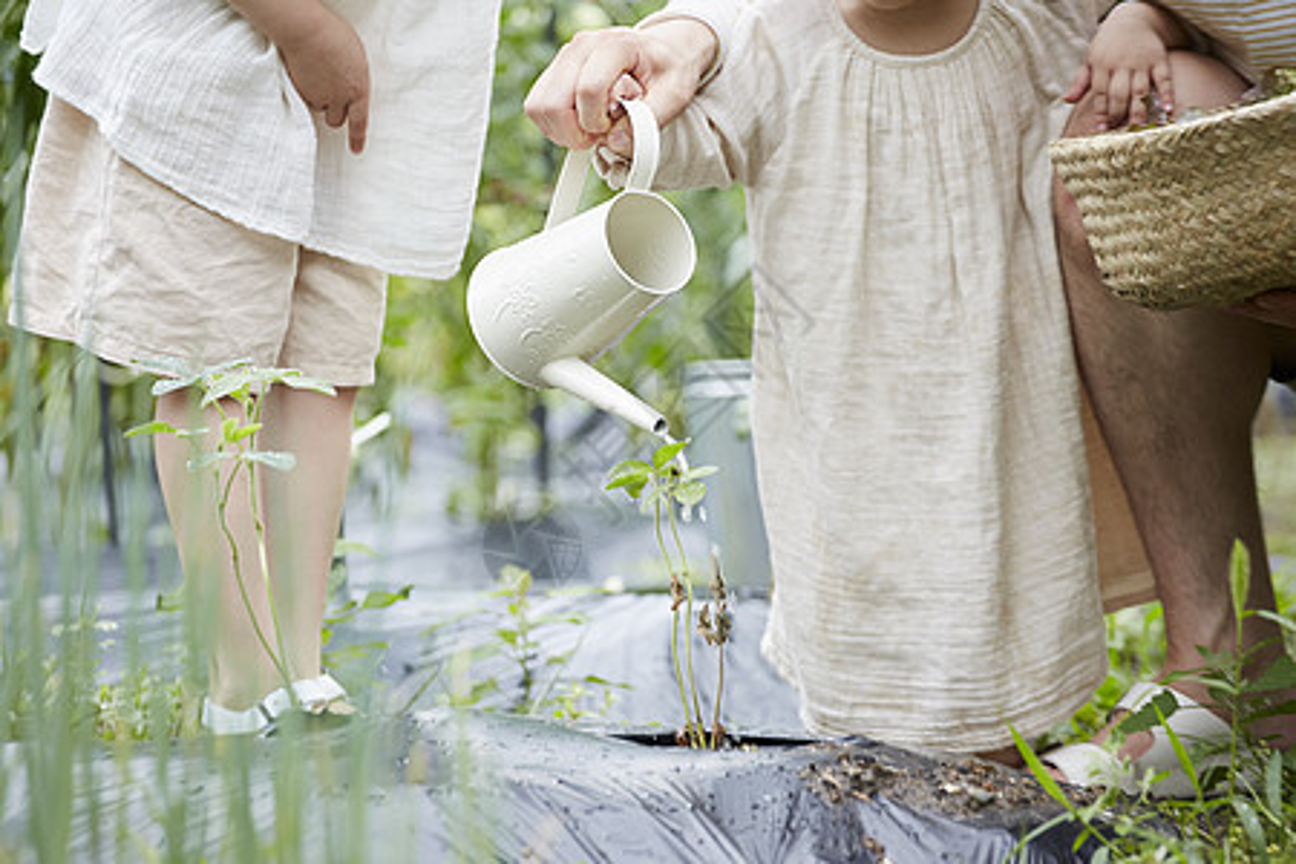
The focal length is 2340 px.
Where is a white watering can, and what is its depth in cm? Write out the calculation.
Location: (586, 280)
Endpoints: (528, 384), (655, 119)
Span in pixels = √((655 − 528)² + (384 − 119)²) = 294 px
Physical span ≈ 20.4 cm
Depth = focal length × physical span ÷ span in pixels = 2340 × 20.4 ÷ 294 = 162.4 cm
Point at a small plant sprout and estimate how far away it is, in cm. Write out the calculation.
Location: (234, 456)
Endpoints: (220, 367), (286, 681)
Span in pixels = √((286 − 220)² + (681 − 367)²) = 321 px
Physical span ≈ 20.6 cm
Depth = focal length × physical span ÷ span in pixels = 2340 × 20.6 ÷ 321 = 150.2 cm
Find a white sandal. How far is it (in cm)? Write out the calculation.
Location: (1153, 758)
Endpoints: (1058, 770), (1228, 727)
Span in pixels = √((1228 − 1058)² + (770 − 727)²) = 175 px
Physical span ≈ 12.9 cm
Depth = focal length × physical span ÷ span in pixels = 2340 × 12.9 ÷ 175 = 172.5 cm
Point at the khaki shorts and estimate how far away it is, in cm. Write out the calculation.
Location: (177, 272)
Endpoints: (27, 214), (375, 349)
Span in pixels = √((375 − 27)² + (349 − 214)²) = 373 px
Physical span ≈ 29.1 cm
Depth = focal length × physical span ÷ span in pixels = 2340 × 29.1 ÷ 373 = 182.6 cm
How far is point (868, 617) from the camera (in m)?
1.823
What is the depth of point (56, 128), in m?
1.851
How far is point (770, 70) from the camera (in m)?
1.807
